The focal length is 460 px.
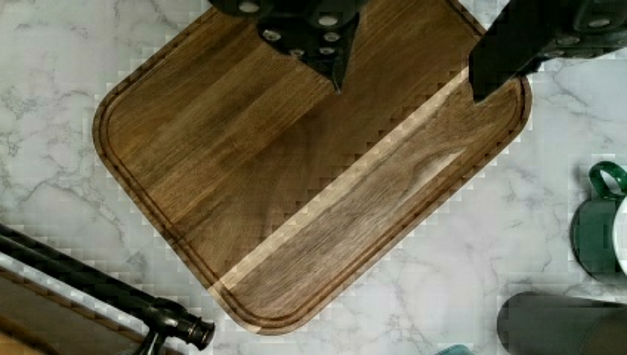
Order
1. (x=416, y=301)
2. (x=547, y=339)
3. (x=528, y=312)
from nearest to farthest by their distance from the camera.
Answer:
(x=547, y=339) → (x=528, y=312) → (x=416, y=301)

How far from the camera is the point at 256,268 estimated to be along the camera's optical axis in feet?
1.501

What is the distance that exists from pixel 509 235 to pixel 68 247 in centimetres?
45.5

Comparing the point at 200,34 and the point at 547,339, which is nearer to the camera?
the point at 547,339

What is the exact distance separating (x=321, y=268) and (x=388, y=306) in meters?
0.080

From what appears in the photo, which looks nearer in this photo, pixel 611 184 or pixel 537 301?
pixel 537 301

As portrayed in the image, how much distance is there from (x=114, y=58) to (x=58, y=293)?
0.251m

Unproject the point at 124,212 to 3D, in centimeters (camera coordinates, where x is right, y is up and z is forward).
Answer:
(-20.3, -4.1, 47.6)

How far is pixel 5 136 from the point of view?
0.484 metres

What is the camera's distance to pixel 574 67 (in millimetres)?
492

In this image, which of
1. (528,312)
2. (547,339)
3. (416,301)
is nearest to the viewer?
(547,339)

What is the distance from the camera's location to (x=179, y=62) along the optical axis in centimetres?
48.3

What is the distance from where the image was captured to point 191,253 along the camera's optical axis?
1.507 ft

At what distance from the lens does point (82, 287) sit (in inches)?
15.36

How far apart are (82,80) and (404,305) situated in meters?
0.413

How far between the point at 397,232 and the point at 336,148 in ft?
0.347

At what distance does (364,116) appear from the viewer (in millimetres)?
474

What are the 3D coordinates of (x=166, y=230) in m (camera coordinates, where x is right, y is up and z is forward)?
(-0.156, -0.057, 0.462)

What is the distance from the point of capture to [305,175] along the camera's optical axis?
46.8cm

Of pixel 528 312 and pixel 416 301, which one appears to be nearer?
pixel 528 312

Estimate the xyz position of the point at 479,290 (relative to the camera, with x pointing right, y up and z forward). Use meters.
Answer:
(0.163, -0.120, 0.467)

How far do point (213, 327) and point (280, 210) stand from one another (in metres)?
0.128

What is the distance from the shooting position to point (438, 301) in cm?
46.6
